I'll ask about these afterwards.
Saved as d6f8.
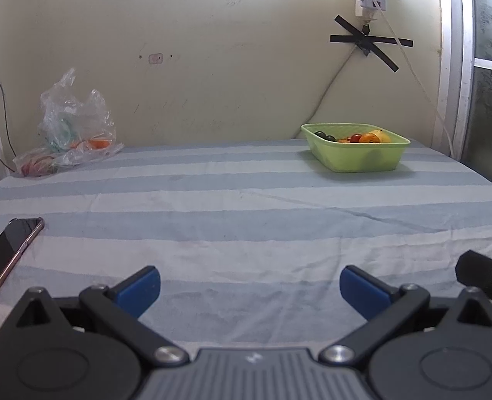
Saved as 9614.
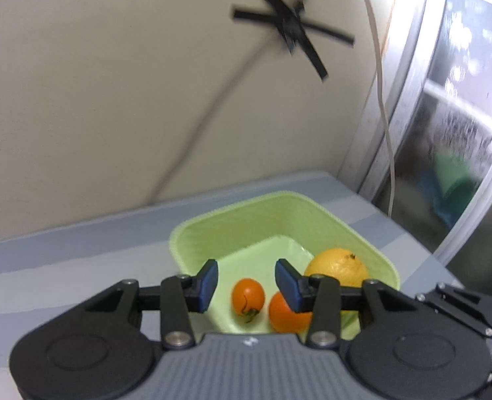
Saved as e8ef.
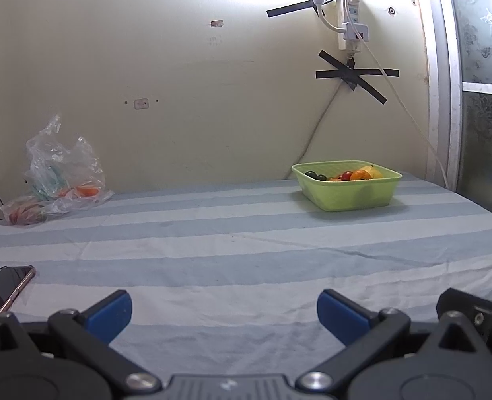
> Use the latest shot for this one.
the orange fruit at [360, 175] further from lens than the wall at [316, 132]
no
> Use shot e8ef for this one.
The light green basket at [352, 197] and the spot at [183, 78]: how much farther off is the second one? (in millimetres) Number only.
175
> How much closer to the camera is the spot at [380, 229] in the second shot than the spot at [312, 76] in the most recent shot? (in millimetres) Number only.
300
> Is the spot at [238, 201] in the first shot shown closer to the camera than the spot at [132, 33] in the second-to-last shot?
no
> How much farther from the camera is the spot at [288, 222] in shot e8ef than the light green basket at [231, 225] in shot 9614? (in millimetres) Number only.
192
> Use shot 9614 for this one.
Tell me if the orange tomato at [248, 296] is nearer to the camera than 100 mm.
no
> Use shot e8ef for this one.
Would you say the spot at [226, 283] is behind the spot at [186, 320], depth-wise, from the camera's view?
yes
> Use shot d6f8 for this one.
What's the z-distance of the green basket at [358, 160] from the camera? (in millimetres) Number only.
434
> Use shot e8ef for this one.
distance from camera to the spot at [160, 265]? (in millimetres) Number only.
345
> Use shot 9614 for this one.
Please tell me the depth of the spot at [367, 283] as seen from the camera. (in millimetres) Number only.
89
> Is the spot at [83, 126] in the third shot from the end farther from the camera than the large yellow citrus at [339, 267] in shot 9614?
yes
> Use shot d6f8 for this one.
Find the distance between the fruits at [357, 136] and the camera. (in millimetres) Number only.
455
